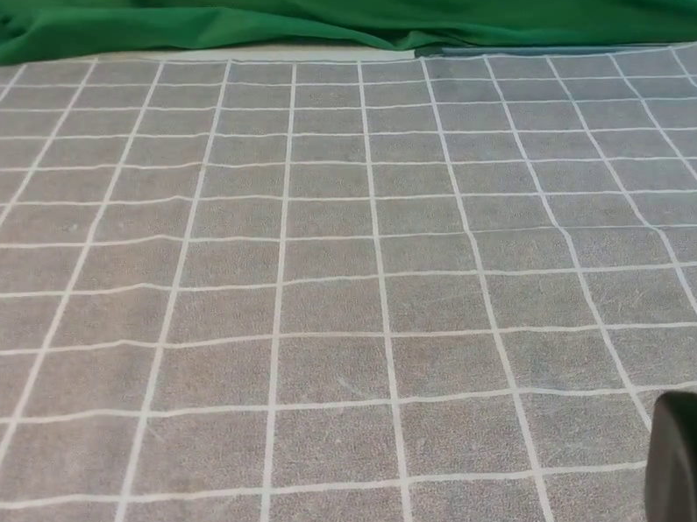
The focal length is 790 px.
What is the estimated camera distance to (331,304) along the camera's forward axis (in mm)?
364

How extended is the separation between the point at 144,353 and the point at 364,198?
0.154 m

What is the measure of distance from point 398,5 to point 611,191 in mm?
251

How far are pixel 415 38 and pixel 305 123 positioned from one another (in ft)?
0.482

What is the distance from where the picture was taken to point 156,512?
0.276 metres

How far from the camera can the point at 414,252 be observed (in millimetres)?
395

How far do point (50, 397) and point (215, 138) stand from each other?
8.73 inches

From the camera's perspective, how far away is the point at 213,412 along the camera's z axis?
0.312 meters

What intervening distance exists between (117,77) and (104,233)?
20.0cm

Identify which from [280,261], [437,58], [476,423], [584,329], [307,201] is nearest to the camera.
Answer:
[476,423]

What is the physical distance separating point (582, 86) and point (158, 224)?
0.316m

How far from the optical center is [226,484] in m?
0.285

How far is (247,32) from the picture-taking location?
60.6 cm

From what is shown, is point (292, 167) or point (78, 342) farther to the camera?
point (292, 167)

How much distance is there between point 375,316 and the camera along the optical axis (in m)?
0.356

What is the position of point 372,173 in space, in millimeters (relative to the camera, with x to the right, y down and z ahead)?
(14, -51, 459)

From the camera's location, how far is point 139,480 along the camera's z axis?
0.288 m

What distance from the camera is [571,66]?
22.98 inches

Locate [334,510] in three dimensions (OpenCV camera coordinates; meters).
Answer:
(-0.005, 0.085, 0.274)

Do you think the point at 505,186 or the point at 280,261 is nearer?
the point at 280,261

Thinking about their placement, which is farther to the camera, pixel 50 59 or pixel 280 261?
pixel 50 59

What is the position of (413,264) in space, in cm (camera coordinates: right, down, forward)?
(3.2, 0.2, 38.7)

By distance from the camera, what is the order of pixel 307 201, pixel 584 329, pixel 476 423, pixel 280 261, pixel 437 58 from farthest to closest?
pixel 437 58 → pixel 307 201 → pixel 280 261 → pixel 584 329 → pixel 476 423
